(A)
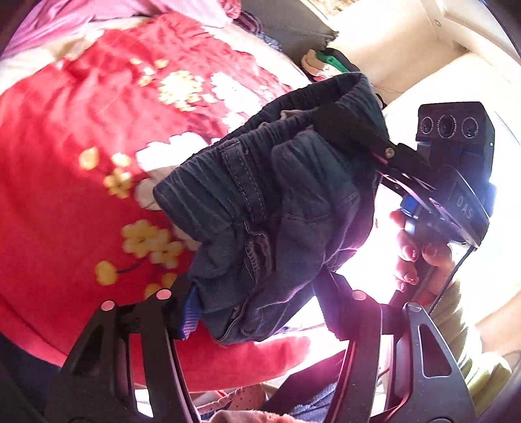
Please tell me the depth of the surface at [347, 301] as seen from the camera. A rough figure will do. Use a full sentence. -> In this image, the depth of the surface at [347, 301] is roughly 3 inches.
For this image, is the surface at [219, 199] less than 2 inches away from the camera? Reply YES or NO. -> NO.
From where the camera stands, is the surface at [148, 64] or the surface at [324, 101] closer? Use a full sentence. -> In the comparison between the surface at [148, 64] and the surface at [324, 101], the closer to the camera is the surface at [324, 101].
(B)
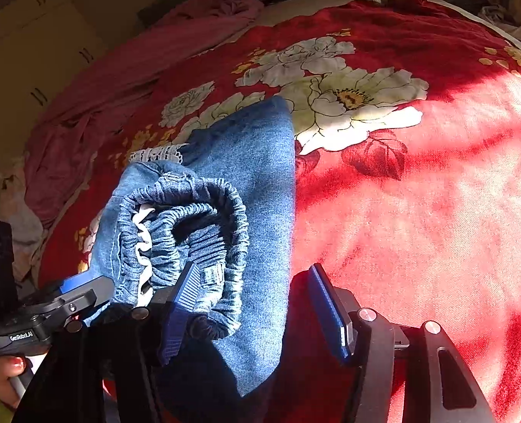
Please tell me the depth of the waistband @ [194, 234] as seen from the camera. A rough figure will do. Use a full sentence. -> The distance between the camera and the waistband @ [194, 234] comes out to 5 inches.
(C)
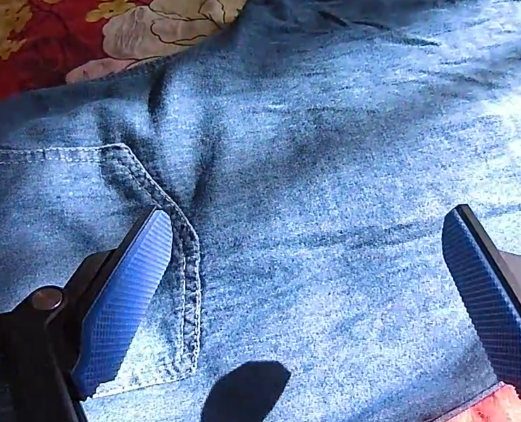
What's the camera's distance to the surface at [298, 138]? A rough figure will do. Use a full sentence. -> From the viewpoint of this photo, the surface at [298, 138] is 7 inches away.
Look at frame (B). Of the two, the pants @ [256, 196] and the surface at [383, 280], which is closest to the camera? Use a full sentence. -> Of the pants @ [256, 196] and the surface at [383, 280], the one in front from the camera's view is the surface at [383, 280].
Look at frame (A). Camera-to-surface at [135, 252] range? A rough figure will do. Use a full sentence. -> The depth of the surface at [135, 252] is 5 inches.
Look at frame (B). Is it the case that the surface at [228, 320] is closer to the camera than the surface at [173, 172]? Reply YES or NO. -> YES.
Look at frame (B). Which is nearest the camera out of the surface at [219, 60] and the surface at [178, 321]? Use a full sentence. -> Comparing how far the surface at [219, 60] and the surface at [178, 321] are from the camera, the nearer is the surface at [178, 321].
